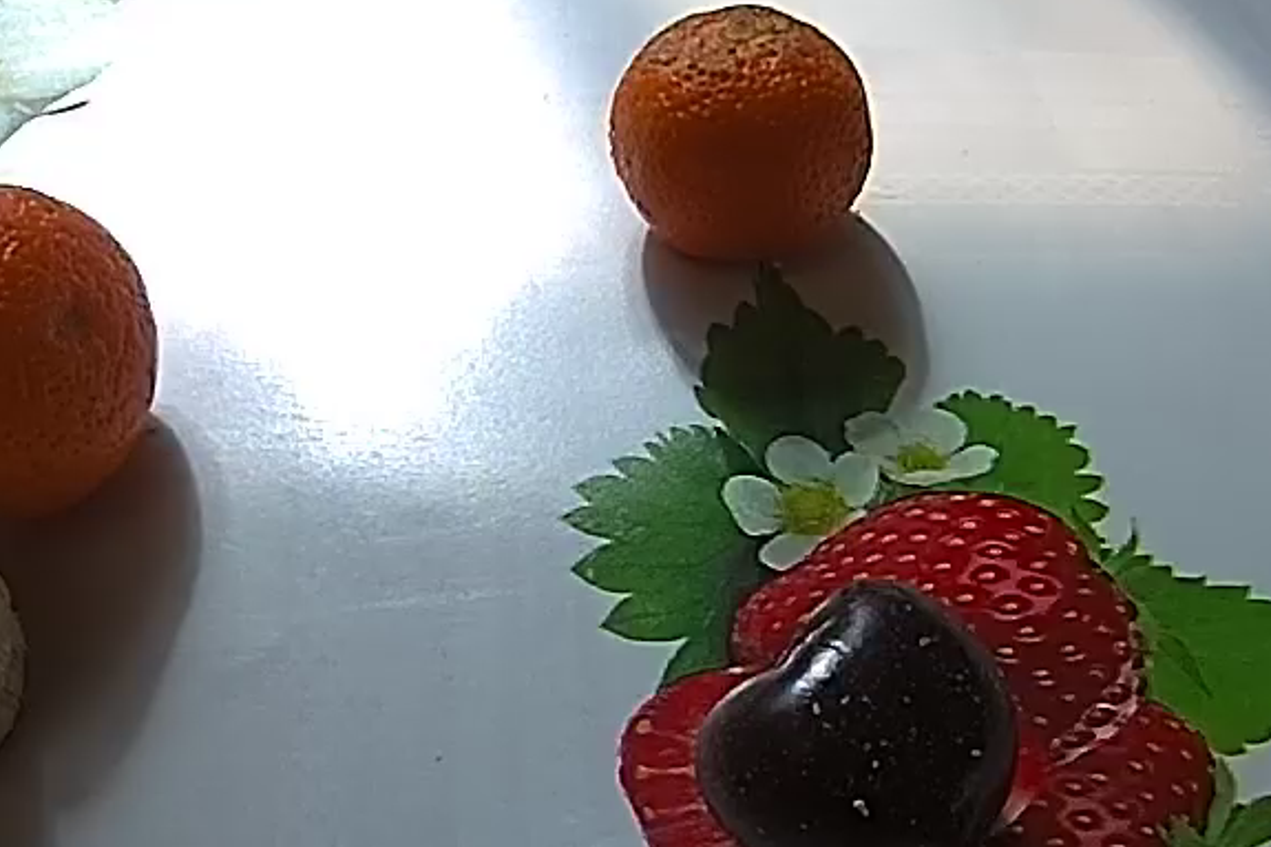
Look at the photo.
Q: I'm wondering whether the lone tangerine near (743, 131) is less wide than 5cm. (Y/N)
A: Y.
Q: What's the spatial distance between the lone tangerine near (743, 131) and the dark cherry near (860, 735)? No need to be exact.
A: 7cm.
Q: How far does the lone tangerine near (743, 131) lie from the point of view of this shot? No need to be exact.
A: 15cm.
